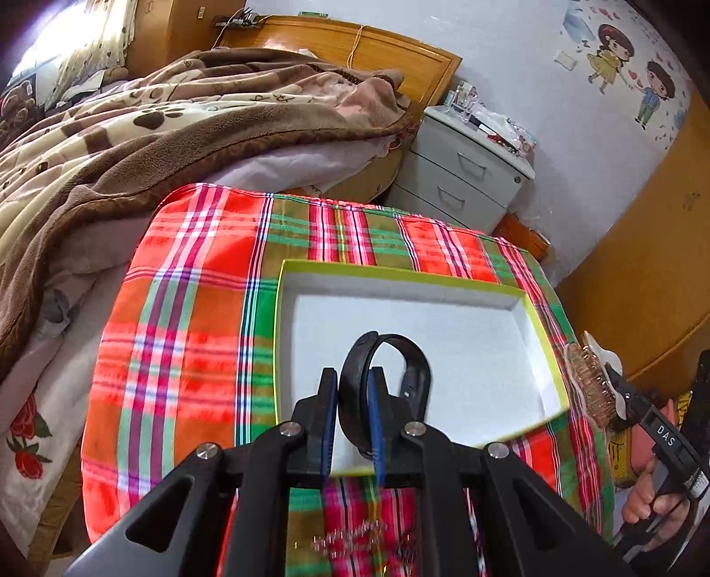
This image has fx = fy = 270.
what is distance of the spot at [218, 199] to the camera
[1] 16.0 centimetres [2] 25.0 centimetres
=> [2]
Estimate the distance that separates the spot at [352, 531] and the spot at [350, 391].
[1] 18.9 centimetres [2] 10.7 centimetres
=> [2]
Camera distance of the spot at [141, 345]?
[1] 3.5 centimetres [2] 15.4 centimetres [3] 7.3 centimetres [4] 32.4 centimetres
=> [2]
I want to know how far the spot at [408, 350] is from the camera.
[1] 9.6 centimetres [2] 4.4 centimetres [3] 14.3 centimetres [4] 6.5 centimetres
=> [3]
Guess how far the spot at [304, 124] is from the lens.
[1] 44.2 centimetres [2] 31.4 centimetres
=> [1]
Is the separation between the spot at [119, 272] and the camera under 20 centimetres?
[1] No [2] Yes
=> [1]
What's the distance from my viewpoint to the spot at [350, 391]?
[1] 8.1 centimetres [2] 5.5 centimetres [3] 11.8 centimetres
=> [3]
